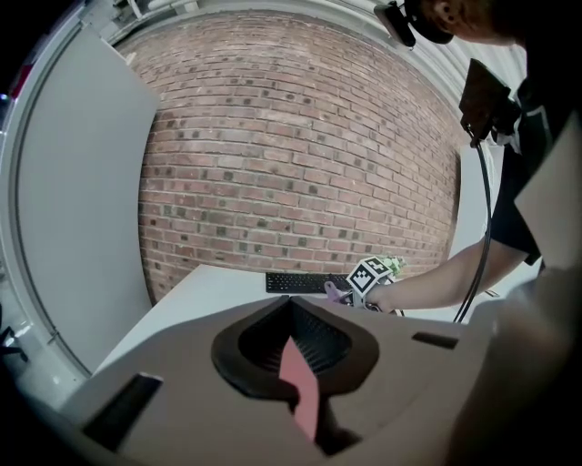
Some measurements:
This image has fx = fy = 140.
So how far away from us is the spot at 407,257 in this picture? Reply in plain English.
From the viewpoint of this photo, the spot at 407,257 is 745 millimeters away.
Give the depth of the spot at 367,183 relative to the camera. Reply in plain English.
The camera's distance to the spot at 367,183 comes out to 605 millimeters.
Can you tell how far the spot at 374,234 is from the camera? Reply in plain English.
The spot at 374,234 is at a depth of 666 millimeters.
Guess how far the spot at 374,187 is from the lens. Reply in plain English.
Measured from the camera, the spot at 374,187 is 615 millimeters away.
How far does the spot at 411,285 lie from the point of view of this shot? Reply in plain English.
The camera is separated from the spot at 411,285 by 224 millimeters.
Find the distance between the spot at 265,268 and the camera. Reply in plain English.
Seen from the camera, the spot at 265,268 lies at a depth of 618 millimeters.
